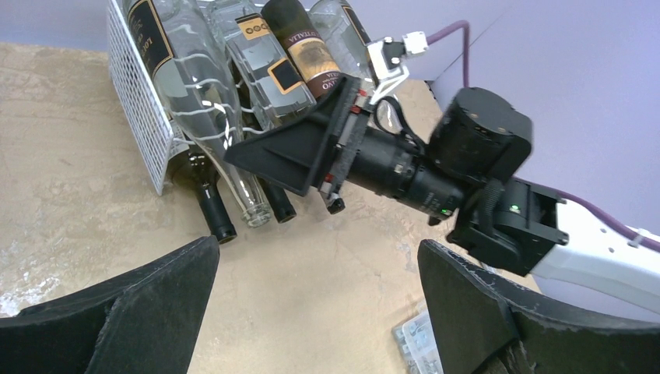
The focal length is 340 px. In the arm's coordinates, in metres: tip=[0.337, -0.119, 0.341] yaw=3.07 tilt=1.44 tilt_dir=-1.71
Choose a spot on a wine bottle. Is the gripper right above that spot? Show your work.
Wine bottle: pixel (282, 99)
Spot straight below the gripper: (195, 346)
Error right in the picture ≈ 0.017 m
Error up in the picture ≈ 0.246 m
Picture right, in the arm's axes = (cos(yaw), sin(yaw)) = (cos(3.07), sin(3.07)) = (-0.997, 0.072)
Picture up, in the arm's axes = (-sin(yaw), cos(yaw)) = (-0.072, -0.997)
Move = error right × picture right + error up × picture up = 0.017 × (-0.997, 0.072) + 0.246 × (-0.072, -0.997) = (-0.035, -0.244) m
New position = tip + move = (0.337, -0.119) + (-0.035, -0.244) = (0.302, -0.363) m
Distance to move = √((-0.035)² + (-0.244)²) = 0.246 m
Lined up (within 0.02 m)? 0.246 ≥ 0.02, so no
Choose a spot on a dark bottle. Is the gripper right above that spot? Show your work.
Dark bottle: pixel (191, 169)
Spot straight below the gripper: (195, 346)
Error right in the picture ≈ -0.057 m
Error up in the picture ≈ 0.188 m
Picture right, in the arm's axes = (cos(yaw), sin(yaw)) = (cos(3.07), sin(3.07)) = (-0.997, 0.072)
Picture up, in the arm's axes = (-sin(yaw), cos(yaw)) = (-0.072, -0.997)
Move = error right × picture right + error up × picture up = -0.057 × (-0.997, 0.072) + 0.188 × (-0.072, -0.997) = (0.043, -0.192) m
New position = tip + move = (0.337, -0.119) + (0.043, -0.192) = (0.380, -0.311) m
Distance to move = √(0.043² + (-0.192)²) = 0.197 m
Lined up (within 0.02 m)? 0.197 ≥ 0.02, so no
